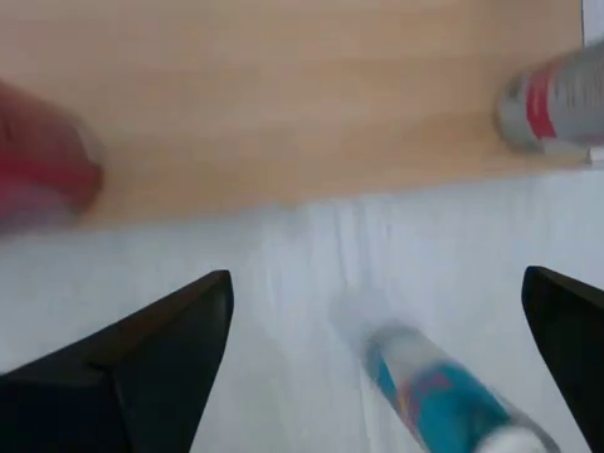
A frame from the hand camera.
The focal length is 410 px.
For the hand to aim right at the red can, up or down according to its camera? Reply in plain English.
The gripper, to aim squarely at the red can, must move in the image up.
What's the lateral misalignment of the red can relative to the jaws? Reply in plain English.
Centering the tool tip on the red can calls for a sideways translation of 11.9 centimeters to the left.
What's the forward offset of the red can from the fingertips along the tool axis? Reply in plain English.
Along where the gripper points, the separation between its tips and the red can is 3.9 centimeters.
